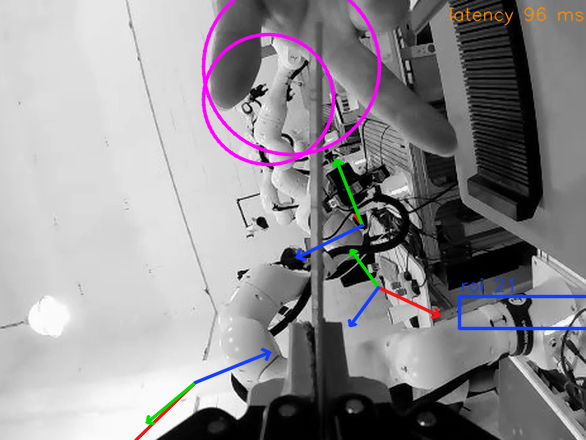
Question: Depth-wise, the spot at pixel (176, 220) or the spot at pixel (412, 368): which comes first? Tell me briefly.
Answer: Looks like the spot at pixel (412, 368).

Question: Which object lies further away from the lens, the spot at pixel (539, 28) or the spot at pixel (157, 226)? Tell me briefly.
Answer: The spot at pixel (157, 226), I'd say.

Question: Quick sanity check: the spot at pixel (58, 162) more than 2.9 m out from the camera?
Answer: Yes.

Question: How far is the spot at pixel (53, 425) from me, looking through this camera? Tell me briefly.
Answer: Looks like 3.96 m.

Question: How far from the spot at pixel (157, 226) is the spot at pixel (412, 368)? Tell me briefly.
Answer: Around 4.63 m.

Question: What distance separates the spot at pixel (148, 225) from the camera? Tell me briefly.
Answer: 5.02 m or so.

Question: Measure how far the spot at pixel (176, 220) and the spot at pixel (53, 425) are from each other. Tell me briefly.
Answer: Just about 2.66 m.

